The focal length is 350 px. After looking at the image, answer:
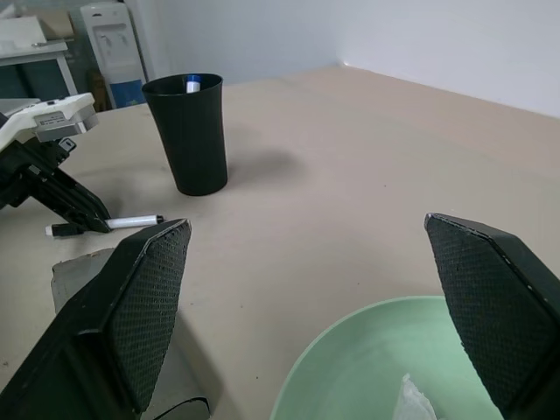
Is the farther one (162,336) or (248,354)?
(248,354)

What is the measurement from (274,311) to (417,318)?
3.60 inches

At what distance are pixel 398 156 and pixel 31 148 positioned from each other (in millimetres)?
366

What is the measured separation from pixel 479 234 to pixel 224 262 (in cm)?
22.6

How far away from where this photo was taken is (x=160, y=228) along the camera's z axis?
8.7 centimetres

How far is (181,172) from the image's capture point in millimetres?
348

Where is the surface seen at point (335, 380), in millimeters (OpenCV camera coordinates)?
(31, 88, 178)

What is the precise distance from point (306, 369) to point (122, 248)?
5.05 inches

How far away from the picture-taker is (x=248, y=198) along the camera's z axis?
14.20 inches

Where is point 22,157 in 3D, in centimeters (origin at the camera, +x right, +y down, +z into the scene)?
(-19.3, -4.1, 26.2)

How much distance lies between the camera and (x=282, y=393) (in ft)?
0.52

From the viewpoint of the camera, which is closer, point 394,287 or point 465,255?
point 465,255

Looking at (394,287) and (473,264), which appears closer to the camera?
(473,264)

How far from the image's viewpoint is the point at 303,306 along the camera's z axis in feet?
0.78

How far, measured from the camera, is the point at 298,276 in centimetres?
26.2

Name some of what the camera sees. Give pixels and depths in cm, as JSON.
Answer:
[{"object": "green plate", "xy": [350, 373], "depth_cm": 18.3}]

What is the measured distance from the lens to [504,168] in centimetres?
36.4

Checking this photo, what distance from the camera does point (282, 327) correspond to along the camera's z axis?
0.736 ft
